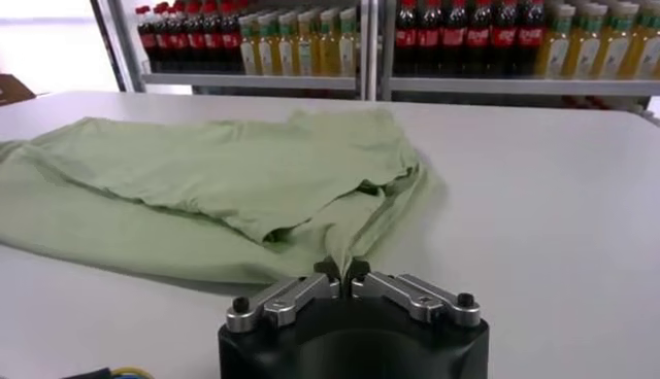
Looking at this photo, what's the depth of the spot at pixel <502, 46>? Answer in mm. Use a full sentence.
Relative to the camera, the spot at pixel <502, 46> sits at a depth of 1008 mm.
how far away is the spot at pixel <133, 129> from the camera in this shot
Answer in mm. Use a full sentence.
From the viewpoint of this photo, the spot at pixel <133, 129> is 553 mm away.
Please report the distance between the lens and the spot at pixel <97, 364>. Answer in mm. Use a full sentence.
The spot at pixel <97, 364> sits 212 mm from the camera.
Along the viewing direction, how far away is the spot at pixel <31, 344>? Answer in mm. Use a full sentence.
Along the camera's viewing axis, the spot at pixel <31, 344> is 225 mm out.
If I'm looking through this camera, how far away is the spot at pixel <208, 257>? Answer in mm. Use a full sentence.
Relative to the camera, the spot at pixel <208, 257> sits at a depth of 286 mm.
